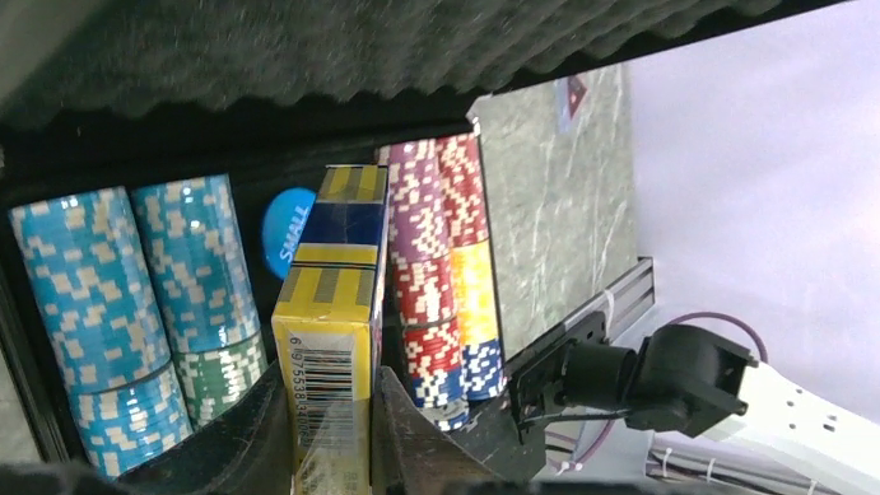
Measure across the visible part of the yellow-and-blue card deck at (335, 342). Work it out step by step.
Real size ≈ 2.2 cm
Opposite edges: (275, 339), (379, 345)
Size in the image = √((379 − 275)² + (345 − 339)²) = 104 px
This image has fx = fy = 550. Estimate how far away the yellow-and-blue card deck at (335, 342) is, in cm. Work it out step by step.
Depth = focal length × real size ÷ size in the image = 550 × 2.2 ÷ 104 = 11.6 cm
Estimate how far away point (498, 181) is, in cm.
45.3
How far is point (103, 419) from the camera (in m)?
0.196
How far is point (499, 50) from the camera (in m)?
0.248
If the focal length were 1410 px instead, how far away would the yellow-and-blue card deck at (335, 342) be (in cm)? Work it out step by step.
Depth = focal length × real size ÷ size in the image = 1410 × 2.2 ÷ 104 = 29.8 cm
